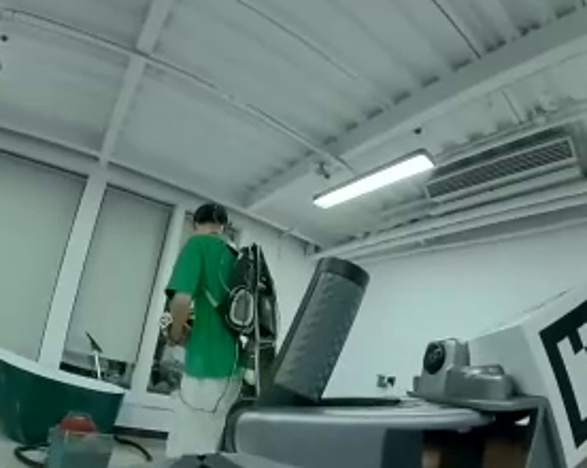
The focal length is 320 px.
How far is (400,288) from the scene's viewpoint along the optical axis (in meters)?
4.003

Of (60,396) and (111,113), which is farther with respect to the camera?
(111,113)

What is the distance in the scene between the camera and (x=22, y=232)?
2.503 meters

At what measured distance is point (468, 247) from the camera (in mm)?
3570

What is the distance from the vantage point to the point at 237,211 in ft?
13.746

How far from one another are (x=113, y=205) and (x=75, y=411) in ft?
7.414

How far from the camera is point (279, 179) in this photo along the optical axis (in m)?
3.544

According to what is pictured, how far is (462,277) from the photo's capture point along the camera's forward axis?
137.89 inches

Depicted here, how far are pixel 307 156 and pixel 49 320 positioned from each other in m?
2.999

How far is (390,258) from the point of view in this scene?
168.79 inches

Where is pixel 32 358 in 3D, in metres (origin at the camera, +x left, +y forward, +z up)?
(2.493, 2.275, -1.154)

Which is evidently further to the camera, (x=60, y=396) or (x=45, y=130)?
(x=45, y=130)

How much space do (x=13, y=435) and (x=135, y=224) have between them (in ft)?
8.176

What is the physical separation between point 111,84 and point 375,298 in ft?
12.416

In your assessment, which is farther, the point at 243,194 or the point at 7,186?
the point at 243,194

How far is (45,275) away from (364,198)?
3550 millimetres

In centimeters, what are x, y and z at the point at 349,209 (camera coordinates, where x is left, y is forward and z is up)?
(-67.9, 405.7, 29.8)

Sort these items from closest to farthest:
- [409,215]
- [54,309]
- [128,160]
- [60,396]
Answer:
[60,396]
[54,309]
[128,160]
[409,215]

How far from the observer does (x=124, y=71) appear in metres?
2.272

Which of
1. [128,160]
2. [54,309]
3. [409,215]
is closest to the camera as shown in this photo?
[54,309]

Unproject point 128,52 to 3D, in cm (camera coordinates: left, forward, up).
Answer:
(99.5, 186.8, 125.9)

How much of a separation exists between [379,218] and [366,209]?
9.33 inches

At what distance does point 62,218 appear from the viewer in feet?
9.243
